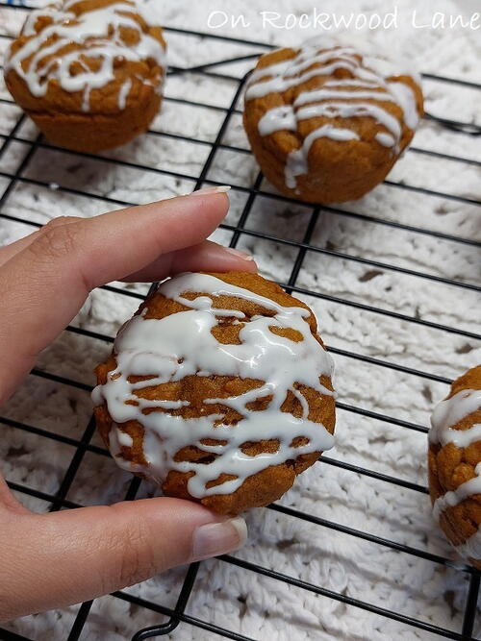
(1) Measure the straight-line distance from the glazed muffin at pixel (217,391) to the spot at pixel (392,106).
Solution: approx 116 mm
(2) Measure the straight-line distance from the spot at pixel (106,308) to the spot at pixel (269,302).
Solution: approx 85 mm
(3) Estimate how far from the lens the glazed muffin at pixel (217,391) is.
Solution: It's about 259 mm away.
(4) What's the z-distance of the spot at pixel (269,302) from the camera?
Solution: Maybe 273 mm.
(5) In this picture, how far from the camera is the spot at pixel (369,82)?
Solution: The depth is 314 mm.
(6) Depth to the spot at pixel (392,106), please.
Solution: Roughly 314 mm.
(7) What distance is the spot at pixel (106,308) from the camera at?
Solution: Depth: 338 mm.
